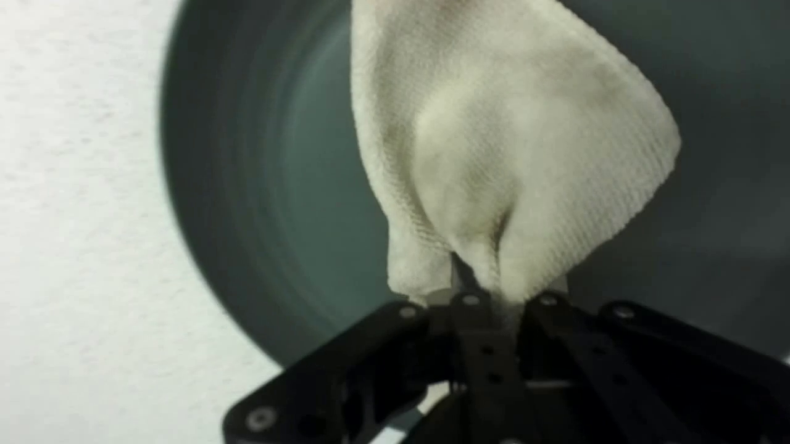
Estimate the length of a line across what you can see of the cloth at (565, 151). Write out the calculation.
Actual size ~ 9.7 cm
Opposite edges: (360, 151), (677, 151)
Apparent size = 677 - 360 = 317 px
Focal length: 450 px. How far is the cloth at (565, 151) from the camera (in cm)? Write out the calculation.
Depth = focal length * actual size / apparent size = 450 * 9.7 / 317 = 13.8 cm
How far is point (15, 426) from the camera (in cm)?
34.9
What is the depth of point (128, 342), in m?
0.282
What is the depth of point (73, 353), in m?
0.295
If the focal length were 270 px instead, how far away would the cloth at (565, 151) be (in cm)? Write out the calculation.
Depth = focal length * actual size / apparent size = 270 * 9.7 / 317 = 8.3 cm
